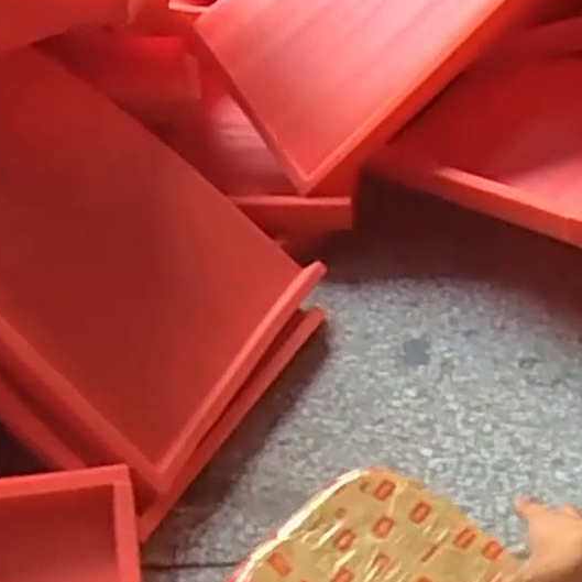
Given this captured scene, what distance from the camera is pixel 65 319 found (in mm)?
1069

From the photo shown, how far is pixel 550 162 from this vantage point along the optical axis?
4.976 ft

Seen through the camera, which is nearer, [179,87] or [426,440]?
[426,440]

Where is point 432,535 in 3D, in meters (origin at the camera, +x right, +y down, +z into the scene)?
(0.128, 0.222, 0.788)

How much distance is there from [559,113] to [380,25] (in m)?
0.337

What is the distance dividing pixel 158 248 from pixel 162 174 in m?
0.126

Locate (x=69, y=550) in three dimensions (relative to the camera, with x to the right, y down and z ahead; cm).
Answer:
(-23.7, 27.8, 90.5)

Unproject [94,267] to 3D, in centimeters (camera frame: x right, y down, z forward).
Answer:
(-26.4, -3.1, 114.3)

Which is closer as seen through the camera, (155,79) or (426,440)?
(426,440)

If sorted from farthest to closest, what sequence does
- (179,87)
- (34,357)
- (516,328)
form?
1. (179,87)
2. (516,328)
3. (34,357)

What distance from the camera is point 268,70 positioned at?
1.491 meters

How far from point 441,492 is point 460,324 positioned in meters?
0.293

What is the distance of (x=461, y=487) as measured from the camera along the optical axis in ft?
3.650

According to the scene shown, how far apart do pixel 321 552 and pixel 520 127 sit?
943 millimetres

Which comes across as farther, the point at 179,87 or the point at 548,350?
the point at 179,87

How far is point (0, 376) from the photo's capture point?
1005 mm

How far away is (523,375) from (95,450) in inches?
23.91

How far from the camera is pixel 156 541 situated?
106.0 centimetres

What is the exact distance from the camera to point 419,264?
4.482ft

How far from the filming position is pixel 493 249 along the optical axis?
135.6 centimetres

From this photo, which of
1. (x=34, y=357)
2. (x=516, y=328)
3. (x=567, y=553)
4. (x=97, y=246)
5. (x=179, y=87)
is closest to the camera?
(x=567, y=553)

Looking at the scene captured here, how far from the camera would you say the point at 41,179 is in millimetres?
1137

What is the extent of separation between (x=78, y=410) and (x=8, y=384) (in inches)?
3.53
